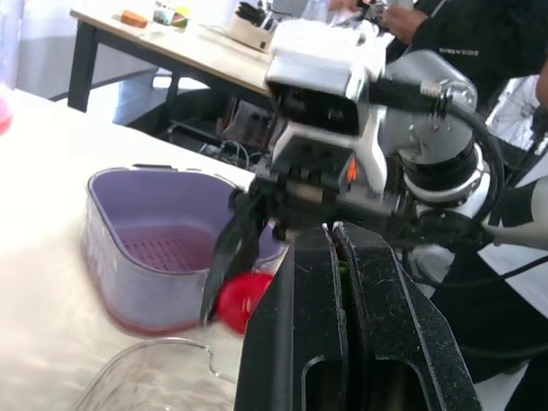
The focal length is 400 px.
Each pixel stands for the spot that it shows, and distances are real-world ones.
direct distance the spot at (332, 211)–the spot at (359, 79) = 7.0 cm
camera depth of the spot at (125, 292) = 28.5 cm
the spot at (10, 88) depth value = 50.4 cm
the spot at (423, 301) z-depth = 6.3 cm
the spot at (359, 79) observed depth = 16.4 cm
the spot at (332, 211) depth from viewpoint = 20.6 cm
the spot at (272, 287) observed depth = 7.0 cm
